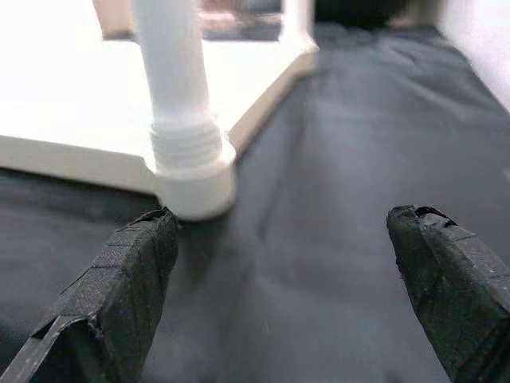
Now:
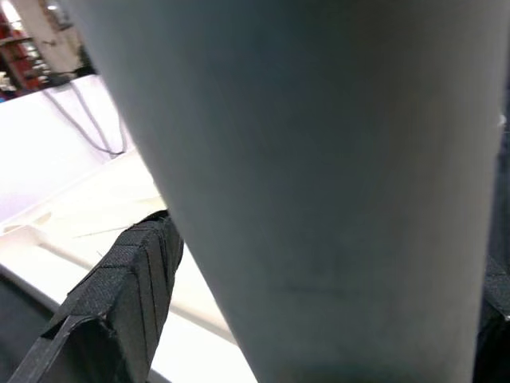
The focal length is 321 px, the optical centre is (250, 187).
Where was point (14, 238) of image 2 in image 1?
out of view
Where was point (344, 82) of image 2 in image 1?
out of view
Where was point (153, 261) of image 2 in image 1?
on the gripper
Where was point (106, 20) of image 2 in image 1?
out of view
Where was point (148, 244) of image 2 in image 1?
on the gripper
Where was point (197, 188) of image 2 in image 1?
out of view
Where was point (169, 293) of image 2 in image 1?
on the gripper
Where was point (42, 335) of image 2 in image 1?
on the gripper
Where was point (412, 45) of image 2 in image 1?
out of view
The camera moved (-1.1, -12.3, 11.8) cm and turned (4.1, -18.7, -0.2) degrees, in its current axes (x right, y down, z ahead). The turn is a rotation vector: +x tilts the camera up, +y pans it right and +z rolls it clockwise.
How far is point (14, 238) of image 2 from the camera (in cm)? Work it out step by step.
Match in image 1: out of view, so can't triangulate
Depth by eye: about 31.5 cm
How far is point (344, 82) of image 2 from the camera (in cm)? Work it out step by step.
Match in image 1: out of view, so can't triangulate
Depth by eye: about 3.6 cm
